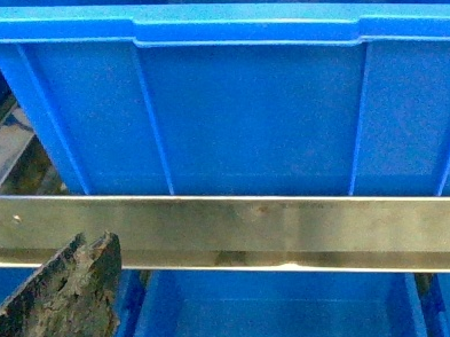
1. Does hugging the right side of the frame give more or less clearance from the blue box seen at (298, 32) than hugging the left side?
less
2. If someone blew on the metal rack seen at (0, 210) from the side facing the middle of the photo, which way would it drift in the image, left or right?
left
